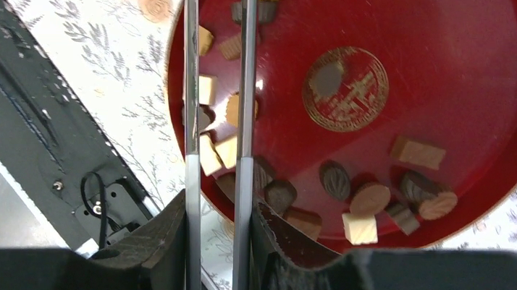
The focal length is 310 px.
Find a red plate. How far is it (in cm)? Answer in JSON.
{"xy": [428, 37], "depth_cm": 24.7}
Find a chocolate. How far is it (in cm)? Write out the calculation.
Location: (334, 175)
Opposite edges: (326, 162), (345, 199)
Size in pixels = √((345 − 326)² + (199 − 162)²) = 42 px
Actual size ≈ 3.6 cm
Depth = focal length × actual size / size in pixels = 310 × 3.6 / 42 = 26.6 cm
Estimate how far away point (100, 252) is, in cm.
7.6
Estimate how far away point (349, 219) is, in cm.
28.2
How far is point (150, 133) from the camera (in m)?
0.305
